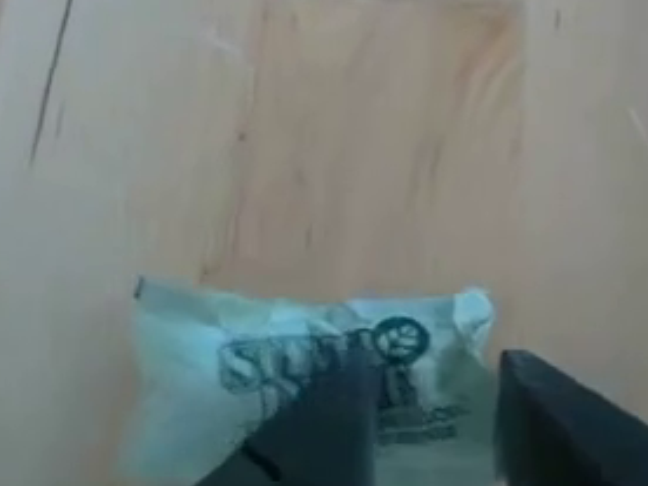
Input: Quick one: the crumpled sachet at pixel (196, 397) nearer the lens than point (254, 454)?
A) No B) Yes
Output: A
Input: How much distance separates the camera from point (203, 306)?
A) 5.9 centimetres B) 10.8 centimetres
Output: B
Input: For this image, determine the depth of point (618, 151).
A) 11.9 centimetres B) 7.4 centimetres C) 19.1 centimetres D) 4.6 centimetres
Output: A
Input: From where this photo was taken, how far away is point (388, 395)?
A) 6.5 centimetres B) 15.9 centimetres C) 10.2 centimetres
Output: C
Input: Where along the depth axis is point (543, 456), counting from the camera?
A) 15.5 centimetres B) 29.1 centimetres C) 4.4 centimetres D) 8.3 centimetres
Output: D
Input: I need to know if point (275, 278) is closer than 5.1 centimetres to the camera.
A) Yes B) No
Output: B
